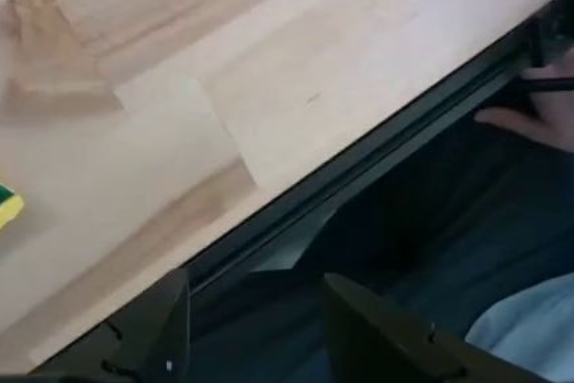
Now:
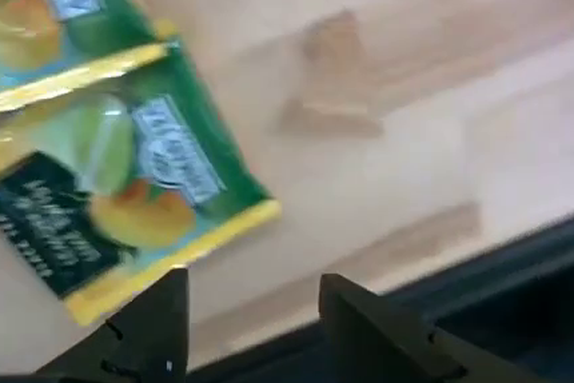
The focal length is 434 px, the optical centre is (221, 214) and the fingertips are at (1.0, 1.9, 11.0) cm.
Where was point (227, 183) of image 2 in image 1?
out of view
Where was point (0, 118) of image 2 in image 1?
out of view
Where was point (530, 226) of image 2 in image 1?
[303, 168]
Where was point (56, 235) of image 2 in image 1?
out of view
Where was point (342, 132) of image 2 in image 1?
[78, 112]
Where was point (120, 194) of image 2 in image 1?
out of view
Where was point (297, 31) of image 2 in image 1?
out of view
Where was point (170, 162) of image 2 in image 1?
out of view
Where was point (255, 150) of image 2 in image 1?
out of view
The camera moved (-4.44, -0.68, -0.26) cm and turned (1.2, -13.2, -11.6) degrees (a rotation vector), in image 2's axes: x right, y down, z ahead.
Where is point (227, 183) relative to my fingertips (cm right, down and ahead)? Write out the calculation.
Same point in image 1: out of view, so can't triangulate
Estimated depth ≈ 13.6 cm
Right of the camera = (x - centre x) * depth / focal length = (227 - 221) * 13.6 / 434 = 0.2 cm
Down from the camera = (y - centre y) * depth / focal length = (183 - 214) * 13.6 / 434 = -1.0 cm
From the fingertips = (right, down, depth) - fingertips = (0.2, -1.0, 13.6) - (1.0, 1.9, 11.0) = (-0.8, -2.9, 2.6) cm
Would closing now pinch that exact spot? no
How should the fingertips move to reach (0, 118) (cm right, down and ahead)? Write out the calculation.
Same point in image 1: out of view, so can't triangulate
Estimated depth ≈ 12.4 cm
Right of the camera = (x - centre x) * depth / focal length = (0 - 221) * 12.4 / 434 = -6.3 cm
Down from the camera = (y - centre y) * depth / focal length = (118 - 214) * 12.4 / 434 = -2.7 cm
From the fingertips = (right, down, depth) - fingertips = (-6.3, -2.7, 12.4) - (1.0, 1.9, 11.0) = (-7.3, -4.6, 1.4) cm
Would closing now pinch that exact spot? no
